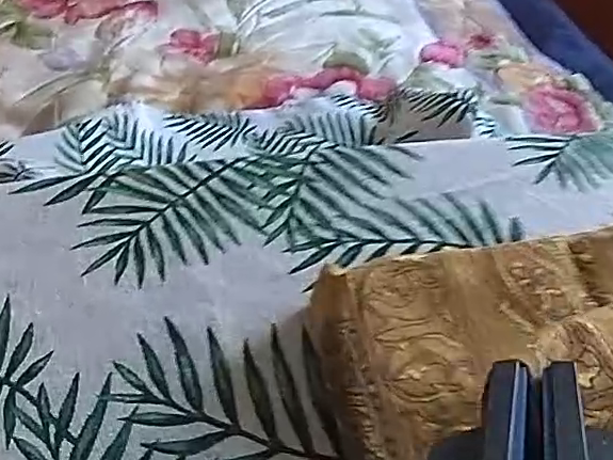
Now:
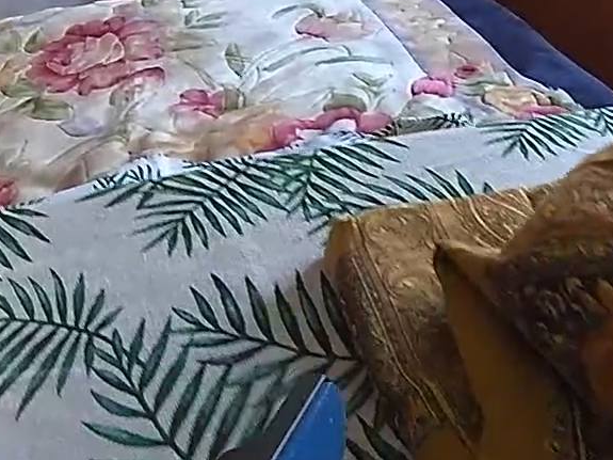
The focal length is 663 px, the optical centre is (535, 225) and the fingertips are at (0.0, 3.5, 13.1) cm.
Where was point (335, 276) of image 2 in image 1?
[321, 347]
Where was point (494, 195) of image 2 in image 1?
[526, 245]
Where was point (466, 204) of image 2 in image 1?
[491, 255]
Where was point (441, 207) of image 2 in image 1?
[460, 258]
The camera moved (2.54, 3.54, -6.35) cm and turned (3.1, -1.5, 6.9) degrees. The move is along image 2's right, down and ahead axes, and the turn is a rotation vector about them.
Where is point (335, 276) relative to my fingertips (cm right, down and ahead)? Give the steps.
Match in image 1: (321, 347)
Lens distortion: small
Without the rotation = (321, 347) rotated by (-3.1, 1.5, -6.9) degrees = (356, 407)
Shift in y = 407 - 276 = 131 px
Pixels from centre = 407 - 225 = 182 px
Depth = (focal length * move down - pixels from centre * move ahead) / shift = (663 * 3.54 - 182 * (-6.35)) / 131 = (2347.02 - (-1155.7)) / 131 = 3502.72 / 131 = 26.7 cm
Right of the camera: about -8.4 cm
Down from the camera: about 2.2 cm
Offset = (right, down, depth) - fingertips = (-8.4, 2.2, 26.7) - (0.0, 3.5, 13.1) = (-8.4, -1.3, 13.6) cm
Would the fingertips close on that exact spot? no
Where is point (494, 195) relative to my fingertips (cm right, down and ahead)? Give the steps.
Match in image 1: (526, 245)
Lens distortion: small
Without the rotation = (526, 245) rotated by (-3.1, 1.5, -6.9) degrees = (548, 281)
Shift in y = 281 - 195 = 86 px
Pixels from centre = 281 - 225 = 56 px
Depth = (focal length * move down - pixels from centre * move ahead) / shift = (663 * 3.54 - 56 * (-6.35)) / 86 = (2347.02 - (-355.6)) / 86 = 2702.62 / 86 = 31.4 cm
Right of the camera = (x - centre x) * depth / focal length = (494 - 535) * 31.4 / 663 = -1.9 cm
Down from the camera = (y - centre y) * depth / focal length = (195 - 225) * 31.4 / 663 = -1.4 cm
Offset = (right, down, depth) - fingertips = (-1.9, -1.4, 31.4) - (0.0, 3.5, 13.1) = (-1.9, -4.9, 18.3) cm
Would the fingertips close on that exact spot? no
